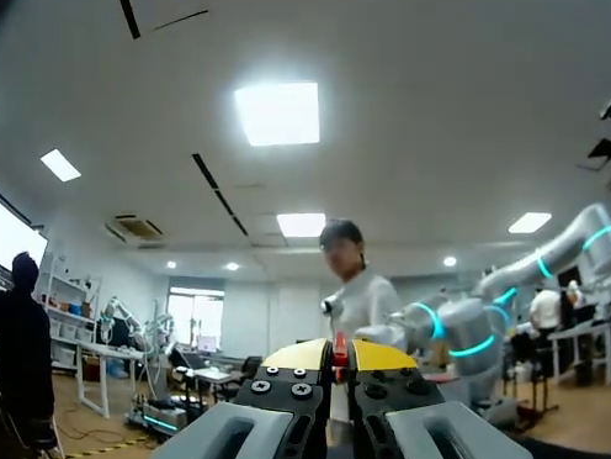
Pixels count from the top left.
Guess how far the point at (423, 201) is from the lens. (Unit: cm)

The point at (423, 201) appears at a camera distance of 279.8 cm.

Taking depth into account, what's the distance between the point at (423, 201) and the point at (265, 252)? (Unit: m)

The Euclidean distance from the point at (423, 201) to the point at (265, 252) measures 2.430 m.

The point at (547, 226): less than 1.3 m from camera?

nope

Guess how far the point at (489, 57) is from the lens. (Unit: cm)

In camera coordinates, the point at (489, 57) has a depth of 113.5 cm.

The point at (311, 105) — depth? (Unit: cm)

The point at (311, 105) is at a depth of 167.4 cm.

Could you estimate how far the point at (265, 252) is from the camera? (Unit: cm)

From the lens, the point at (265, 252) is about 403.1 cm away.

